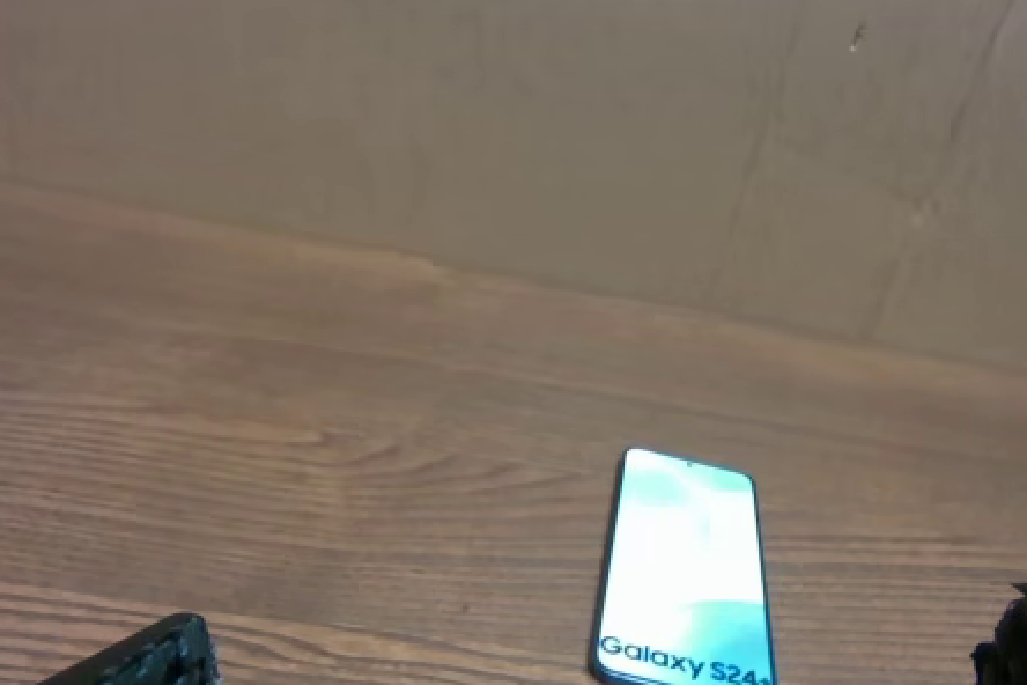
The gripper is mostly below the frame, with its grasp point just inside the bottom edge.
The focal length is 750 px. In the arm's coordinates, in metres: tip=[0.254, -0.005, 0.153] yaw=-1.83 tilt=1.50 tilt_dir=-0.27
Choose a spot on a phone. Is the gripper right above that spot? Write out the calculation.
Phone: pixel (681, 639)
Where the gripper would land: below the image
Gap right in the image ≈ 0.076 m
Gap up in the image ≈ 0.145 m
Image right, in the arm's axes = (cos(yaw), sin(yaw)) = (cos(-1.83), sin(-1.83)) = (-0.256, -0.967)
Image up, in the arm's axes = (-sin(yaw), cos(yaw)) = (0.967, -0.256)
Move = gap right × image right + gap up × image up = 0.076 × (-0.256, -0.967) + 0.145 × (0.967, -0.256) = (0.121, -0.111) m
Goal = tip + move = (0.254, -0.005) + (0.121, -0.111) = (0.375, -0.116) m
Length of the move = √(0.121² + (-0.111)²) = 0.164 m
Lined up (within 0.02 m)? 0.164 ≥ 0.02, so no
